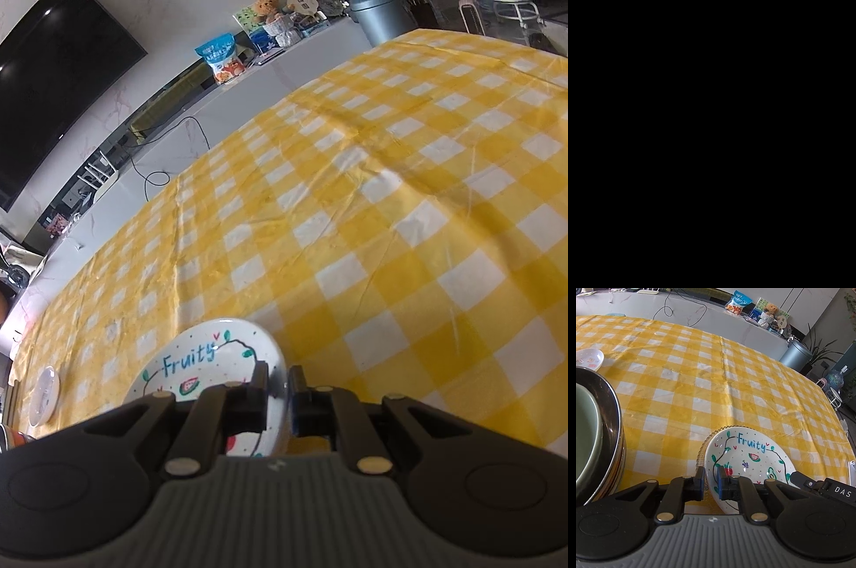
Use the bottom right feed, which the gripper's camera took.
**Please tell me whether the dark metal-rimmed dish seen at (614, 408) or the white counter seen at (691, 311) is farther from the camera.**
white counter

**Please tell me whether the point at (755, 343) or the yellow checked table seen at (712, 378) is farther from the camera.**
point at (755, 343)

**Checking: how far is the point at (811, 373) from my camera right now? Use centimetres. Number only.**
191

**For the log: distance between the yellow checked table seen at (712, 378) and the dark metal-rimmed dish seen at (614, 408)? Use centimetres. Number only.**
24

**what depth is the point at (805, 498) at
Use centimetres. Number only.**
7

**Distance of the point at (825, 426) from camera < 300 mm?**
No

